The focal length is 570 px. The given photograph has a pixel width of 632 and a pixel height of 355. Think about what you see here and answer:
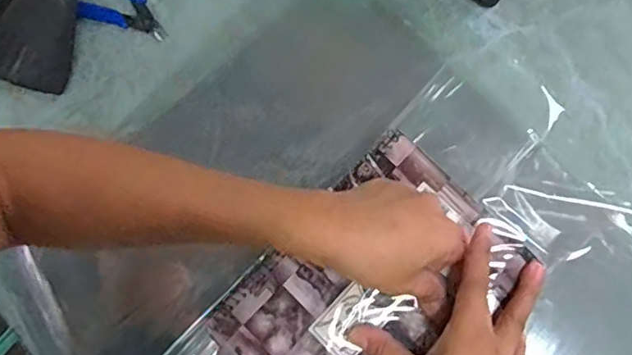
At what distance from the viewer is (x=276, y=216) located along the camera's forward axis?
337 millimetres

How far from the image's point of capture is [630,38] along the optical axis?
51.0 cm

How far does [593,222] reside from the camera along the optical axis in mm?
481

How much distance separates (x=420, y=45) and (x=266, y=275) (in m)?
0.24

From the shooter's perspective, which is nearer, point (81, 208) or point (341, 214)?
point (81, 208)

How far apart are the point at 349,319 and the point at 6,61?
0.37 metres

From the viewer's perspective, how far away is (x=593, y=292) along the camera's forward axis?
475mm

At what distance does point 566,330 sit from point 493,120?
183mm

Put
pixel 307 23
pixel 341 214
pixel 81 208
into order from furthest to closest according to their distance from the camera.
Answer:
pixel 307 23, pixel 341 214, pixel 81 208

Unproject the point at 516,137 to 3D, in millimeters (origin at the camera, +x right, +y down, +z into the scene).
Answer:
(173, -35, 489)

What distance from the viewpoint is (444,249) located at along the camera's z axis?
361 millimetres

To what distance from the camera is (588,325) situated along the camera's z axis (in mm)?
472

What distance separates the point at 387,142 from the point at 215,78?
6.86 inches

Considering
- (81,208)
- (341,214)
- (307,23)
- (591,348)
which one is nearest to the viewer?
(81,208)

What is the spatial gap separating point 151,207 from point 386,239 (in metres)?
0.14

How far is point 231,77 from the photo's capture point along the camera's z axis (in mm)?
510

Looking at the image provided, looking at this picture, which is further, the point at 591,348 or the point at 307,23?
the point at 307,23

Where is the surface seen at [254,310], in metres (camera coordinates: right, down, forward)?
(-0.043, 0.093, 0.417)

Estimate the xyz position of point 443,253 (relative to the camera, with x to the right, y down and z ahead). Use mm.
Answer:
(80, 47, 360)

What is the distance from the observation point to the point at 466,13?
0.52 m

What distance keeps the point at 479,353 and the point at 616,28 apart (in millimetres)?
335

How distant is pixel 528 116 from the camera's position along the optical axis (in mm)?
493
